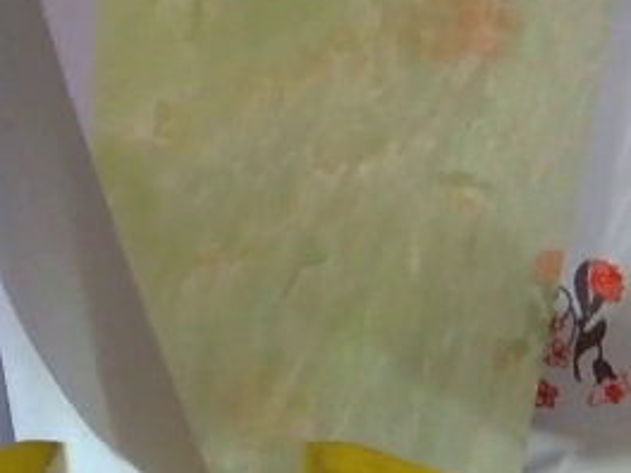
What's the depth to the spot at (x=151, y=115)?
18.4 cm

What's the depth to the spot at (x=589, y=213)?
72.0 cm

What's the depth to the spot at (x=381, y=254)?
32.7 cm

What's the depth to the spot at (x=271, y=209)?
24.2 cm

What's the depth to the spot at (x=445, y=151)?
37.2 cm

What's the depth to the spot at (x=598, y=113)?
71.1 cm

